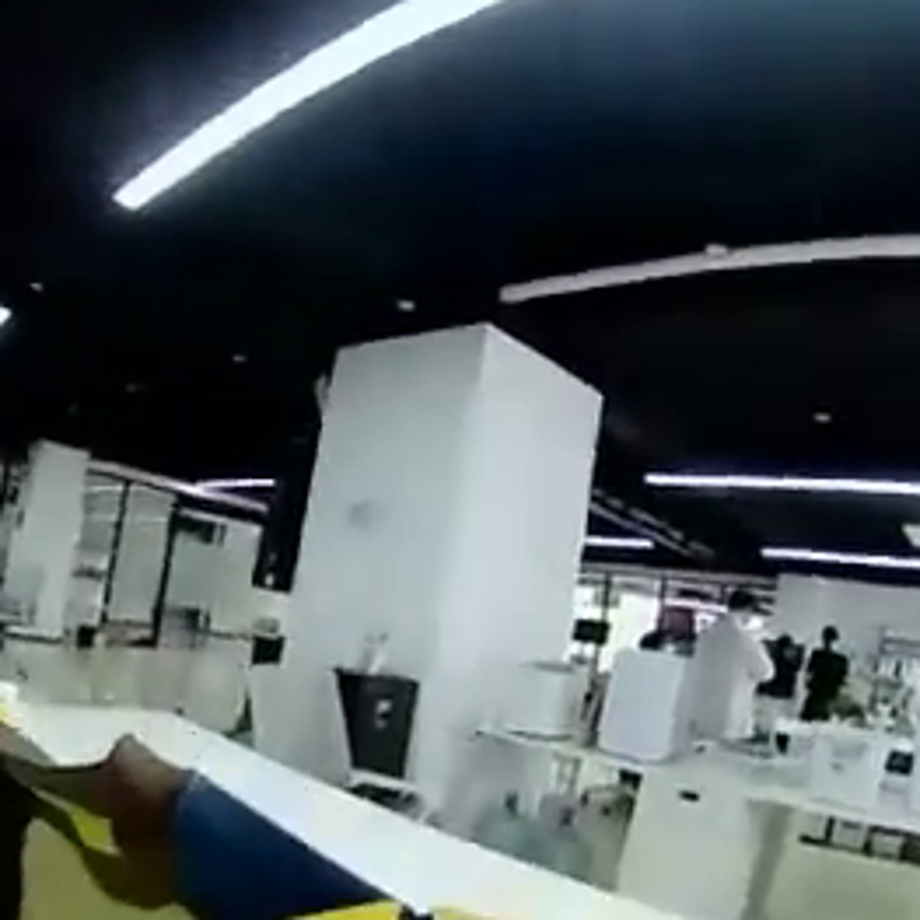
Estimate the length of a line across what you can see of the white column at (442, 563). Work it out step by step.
True size: about 135.7 cm
Endpoints: (305, 530), (570, 595)
Apparent size = sqrt((570 - 305)^2 + (595 - 530)^2) = 273 px
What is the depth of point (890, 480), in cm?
421.8
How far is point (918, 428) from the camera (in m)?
3.589
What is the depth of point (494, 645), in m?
3.293
